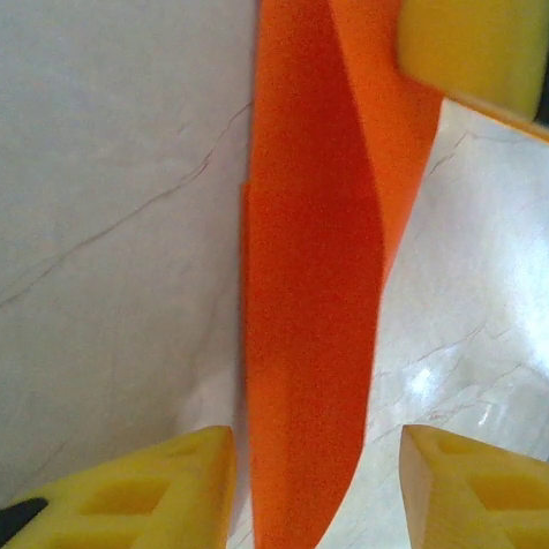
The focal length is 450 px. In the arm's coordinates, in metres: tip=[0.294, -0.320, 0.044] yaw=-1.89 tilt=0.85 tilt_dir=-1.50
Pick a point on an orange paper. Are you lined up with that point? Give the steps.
Orange paper: at (344, 129)
Going straight down, the gripper lands at: (251, 417)
Error right in the picture ≈ 0.025 m
Error up in the picture ≈ 0.067 m
Picture right, in the arm's axes = (cos(yaw), sin(yaw)) = (cos(-1.89), sin(-1.89)) = (-0.314, -0.949)
Picture up, in the arm's axes = (-sin(yaw), cos(yaw)) = (0.949, -0.314)
Move = error right × picture right + error up × picture up = 0.025 × (-0.314, -0.949) + 0.067 × (0.949, -0.314) = (0.056, -0.045) m
New position = tip + move = (0.294, -0.320) + (0.056, -0.045) = (0.350, -0.365) m
Distance to move = √(0.056² + (-0.045)²) = 0.072 m
Lined up (within 0.02 m)? 0.072 ≥ 0.02, so no
